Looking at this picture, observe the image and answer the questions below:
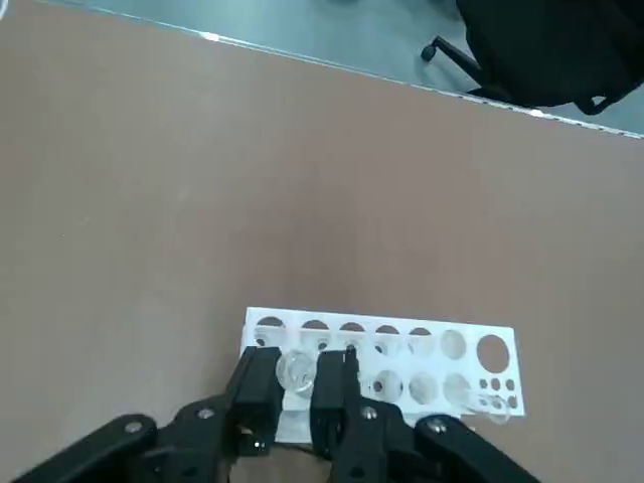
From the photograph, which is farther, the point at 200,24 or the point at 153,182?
the point at 200,24

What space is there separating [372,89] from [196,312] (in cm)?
34.5

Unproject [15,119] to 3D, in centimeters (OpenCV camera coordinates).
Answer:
(-30.2, -12.3, 37.6)

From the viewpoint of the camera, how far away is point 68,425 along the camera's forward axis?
0.310 meters

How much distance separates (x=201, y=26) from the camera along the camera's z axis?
4.587ft

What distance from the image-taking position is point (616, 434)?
0.425 meters

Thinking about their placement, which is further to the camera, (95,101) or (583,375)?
(583,375)

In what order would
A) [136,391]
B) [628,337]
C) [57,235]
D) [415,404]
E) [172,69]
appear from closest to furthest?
[415,404] < [136,391] < [57,235] < [172,69] < [628,337]

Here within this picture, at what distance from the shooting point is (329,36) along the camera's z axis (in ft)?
4.978

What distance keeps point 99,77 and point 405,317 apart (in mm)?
411

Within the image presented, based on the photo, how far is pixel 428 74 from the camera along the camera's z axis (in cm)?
158.2

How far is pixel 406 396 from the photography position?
28.3 cm

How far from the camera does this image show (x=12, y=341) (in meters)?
0.319

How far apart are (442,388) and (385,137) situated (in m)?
0.302

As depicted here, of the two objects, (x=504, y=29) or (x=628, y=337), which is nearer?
(x=628, y=337)

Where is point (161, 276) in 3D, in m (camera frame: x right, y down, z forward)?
(-0.153, 0.029, 0.363)

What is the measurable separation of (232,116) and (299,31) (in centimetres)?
125.8

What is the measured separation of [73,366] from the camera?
0.324 metres

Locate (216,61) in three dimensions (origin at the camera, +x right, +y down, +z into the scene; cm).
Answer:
(-12.6, -21.4, 45.0)

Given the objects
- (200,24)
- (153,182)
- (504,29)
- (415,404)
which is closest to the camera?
(415,404)

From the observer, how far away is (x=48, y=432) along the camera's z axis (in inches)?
12.05

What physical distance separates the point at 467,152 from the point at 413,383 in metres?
0.328

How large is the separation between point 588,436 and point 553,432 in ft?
0.141
